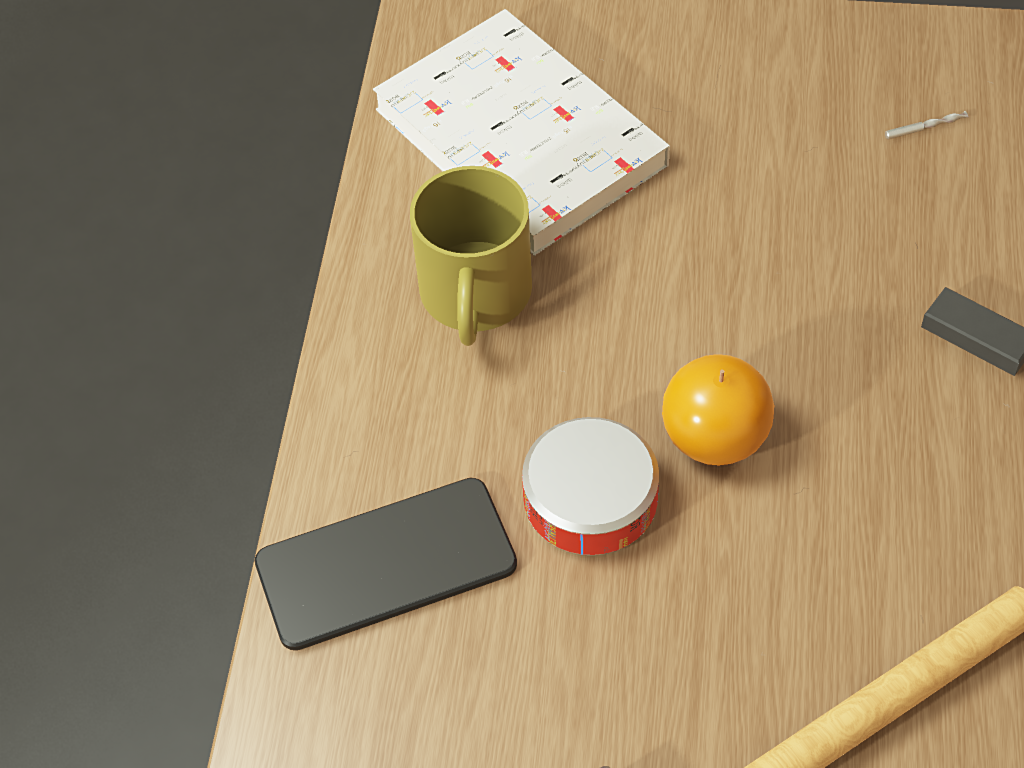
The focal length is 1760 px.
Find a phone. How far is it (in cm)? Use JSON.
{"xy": [384, 563], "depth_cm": 108.9}
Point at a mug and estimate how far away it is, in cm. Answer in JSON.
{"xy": [467, 227], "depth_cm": 122.3}
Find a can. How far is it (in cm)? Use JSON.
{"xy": [590, 486], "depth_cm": 108.4}
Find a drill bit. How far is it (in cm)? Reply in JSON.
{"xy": [922, 125], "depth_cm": 128.1}
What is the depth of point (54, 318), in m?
2.16
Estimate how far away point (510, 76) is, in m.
1.30
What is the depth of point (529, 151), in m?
1.26
